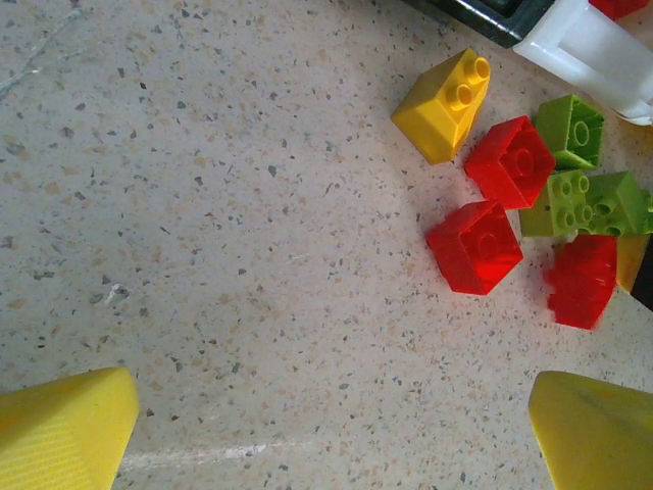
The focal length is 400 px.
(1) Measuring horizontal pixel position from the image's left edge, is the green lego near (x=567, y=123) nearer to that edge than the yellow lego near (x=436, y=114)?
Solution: No.
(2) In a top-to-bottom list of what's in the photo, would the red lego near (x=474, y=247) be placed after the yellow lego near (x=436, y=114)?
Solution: Yes.
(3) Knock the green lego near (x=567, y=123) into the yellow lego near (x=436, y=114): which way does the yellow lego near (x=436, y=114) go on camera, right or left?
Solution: Left.
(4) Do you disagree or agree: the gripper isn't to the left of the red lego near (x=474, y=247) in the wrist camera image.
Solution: Disagree.
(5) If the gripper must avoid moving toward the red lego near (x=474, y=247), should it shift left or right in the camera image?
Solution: Left.
